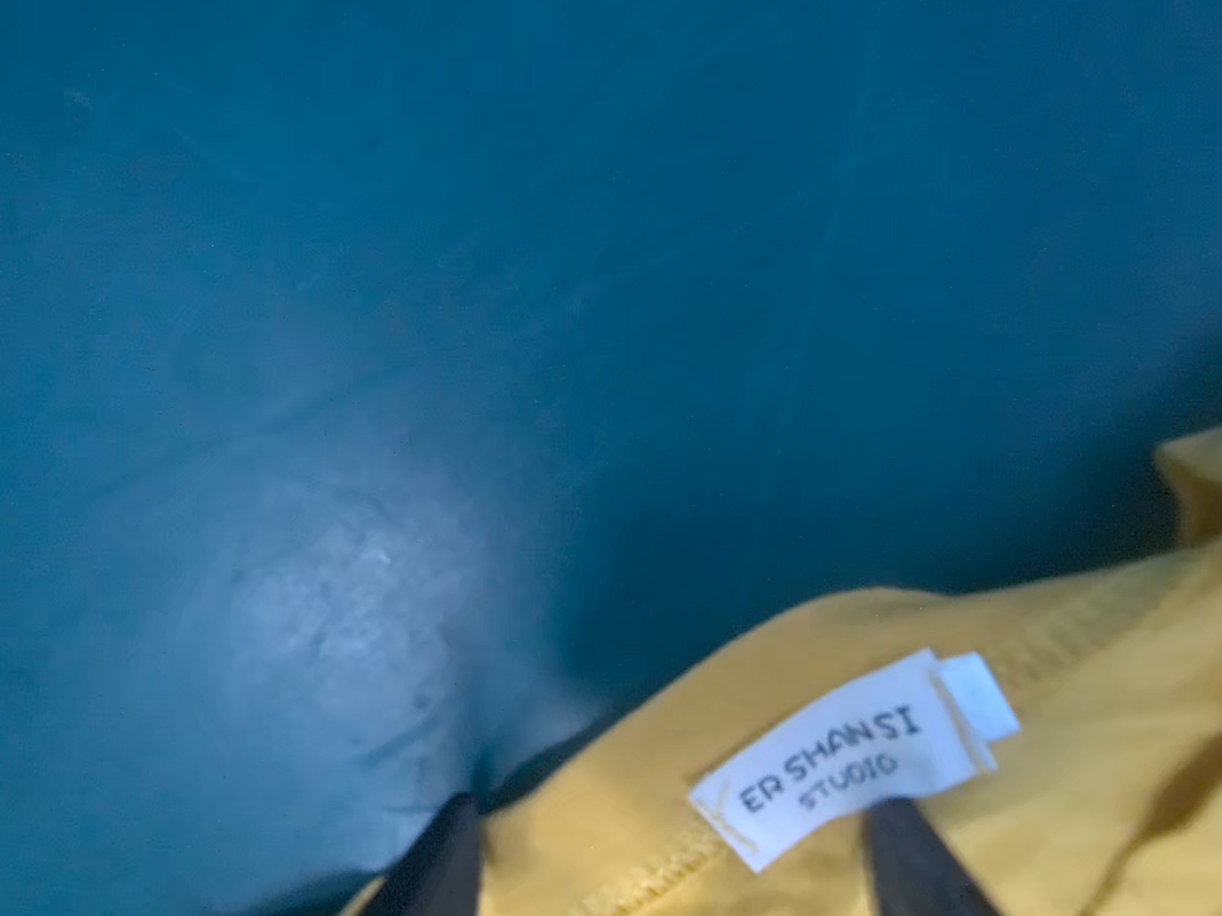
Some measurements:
(1) Check the length of the neck label. Report lengths in centimeters. Tell me briefly.
Solution: Around 4.3 cm long.
(2) Where along the depth axis is the neck label, counting from the camera (centimeters)? Tell me briefly.
Solution: 8.5 cm, roughly.
